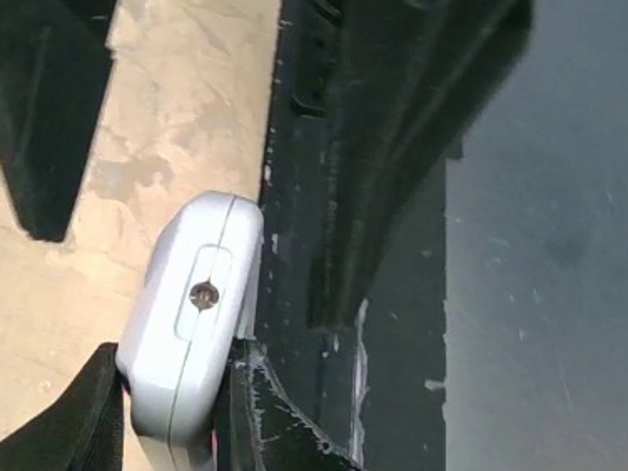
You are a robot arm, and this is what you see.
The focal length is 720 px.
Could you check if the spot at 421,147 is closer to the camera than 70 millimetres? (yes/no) no
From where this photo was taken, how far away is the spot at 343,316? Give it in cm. 15.0 centimetres
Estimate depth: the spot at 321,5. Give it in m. 0.467 metres
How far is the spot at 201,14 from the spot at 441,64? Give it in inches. 14.3 inches
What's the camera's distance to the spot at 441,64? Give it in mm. 134 millimetres
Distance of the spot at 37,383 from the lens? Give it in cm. 34.7 centimetres
